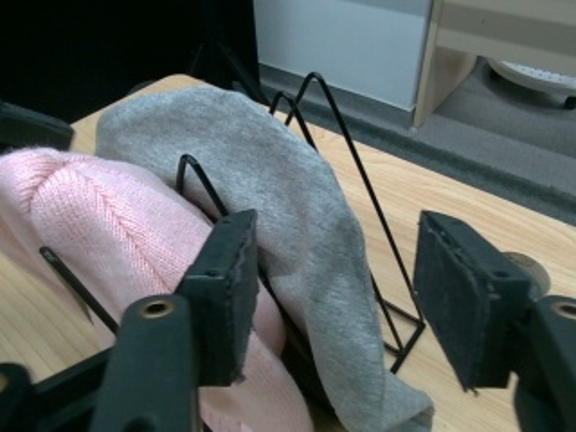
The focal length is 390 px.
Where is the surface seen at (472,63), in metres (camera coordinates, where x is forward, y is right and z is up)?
(1.702, 0.824, 0.678)

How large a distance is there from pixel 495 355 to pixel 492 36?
1333 mm

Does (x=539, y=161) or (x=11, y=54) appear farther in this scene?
(x=539, y=161)

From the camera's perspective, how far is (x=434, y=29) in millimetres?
1223

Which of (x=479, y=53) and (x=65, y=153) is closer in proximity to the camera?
(x=65, y=153)

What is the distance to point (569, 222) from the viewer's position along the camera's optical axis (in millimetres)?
1104

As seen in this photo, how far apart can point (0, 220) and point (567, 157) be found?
5.166 ft

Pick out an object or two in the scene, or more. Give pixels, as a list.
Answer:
- grey hat [283, 180]

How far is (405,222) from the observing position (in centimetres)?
37.2

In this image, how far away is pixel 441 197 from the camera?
15.40 inches

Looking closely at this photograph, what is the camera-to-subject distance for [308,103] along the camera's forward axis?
1.673 meters

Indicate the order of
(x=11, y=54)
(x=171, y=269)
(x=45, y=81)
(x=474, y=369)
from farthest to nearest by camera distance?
(x=45, y=81)
(x=11, y=54)
(x=171, y=269)
(x=474, y=369)

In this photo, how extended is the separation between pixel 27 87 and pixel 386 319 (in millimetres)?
1406

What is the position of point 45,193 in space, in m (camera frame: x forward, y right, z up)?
(0.128, -0.077, 0.007)

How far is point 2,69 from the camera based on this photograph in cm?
118.1

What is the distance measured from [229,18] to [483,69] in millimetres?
1160

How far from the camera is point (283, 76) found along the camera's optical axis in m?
1.710

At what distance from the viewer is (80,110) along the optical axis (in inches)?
55.81
